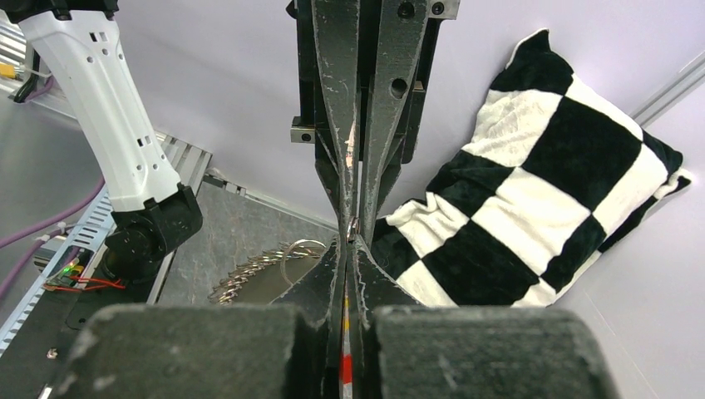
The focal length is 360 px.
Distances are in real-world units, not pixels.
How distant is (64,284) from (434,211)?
57.0 cm

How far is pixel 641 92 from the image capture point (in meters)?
0.716

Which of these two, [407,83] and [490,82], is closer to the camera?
[407,83]

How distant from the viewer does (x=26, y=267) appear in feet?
1.357

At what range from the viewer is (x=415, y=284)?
2.148 ft

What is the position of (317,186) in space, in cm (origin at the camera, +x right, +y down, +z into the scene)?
(-7.4, -3.1, 80.0)

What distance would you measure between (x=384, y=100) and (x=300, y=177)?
0.633 m

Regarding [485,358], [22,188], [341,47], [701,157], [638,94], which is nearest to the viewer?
[485,358]

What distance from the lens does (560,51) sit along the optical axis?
65.6 cm

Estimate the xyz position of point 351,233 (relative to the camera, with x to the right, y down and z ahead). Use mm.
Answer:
(0, 13, 144)

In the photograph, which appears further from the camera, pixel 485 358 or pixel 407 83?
pixel 407 83

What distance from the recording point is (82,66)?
1.060 ft

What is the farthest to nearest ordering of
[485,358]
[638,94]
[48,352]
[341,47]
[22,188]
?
[638,94] → [22,188] → [48,352] → [341,47] → [485,358]

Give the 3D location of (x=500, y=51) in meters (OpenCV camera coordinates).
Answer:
(0.273, -0.272, 0.650)

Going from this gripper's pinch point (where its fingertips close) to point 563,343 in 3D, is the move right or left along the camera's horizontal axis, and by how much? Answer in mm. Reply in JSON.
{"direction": "right", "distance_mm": 20}

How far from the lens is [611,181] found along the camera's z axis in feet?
1.992

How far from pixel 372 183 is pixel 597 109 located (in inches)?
24.43

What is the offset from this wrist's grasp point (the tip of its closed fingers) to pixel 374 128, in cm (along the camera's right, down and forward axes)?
(1.2, -5.0, 1.4)

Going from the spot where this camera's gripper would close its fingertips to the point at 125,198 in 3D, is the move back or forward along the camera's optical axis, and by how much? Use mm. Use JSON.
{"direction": "forward", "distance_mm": 228}

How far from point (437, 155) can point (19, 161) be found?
71.2 cm

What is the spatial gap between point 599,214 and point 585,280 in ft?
0.600

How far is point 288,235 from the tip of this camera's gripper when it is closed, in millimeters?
566

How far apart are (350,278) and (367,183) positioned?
7.2 cm

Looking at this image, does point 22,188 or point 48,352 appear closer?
point 48,352

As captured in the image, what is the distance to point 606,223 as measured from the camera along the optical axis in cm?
63.9

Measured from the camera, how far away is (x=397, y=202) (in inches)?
33.67

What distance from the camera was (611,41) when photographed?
650mm
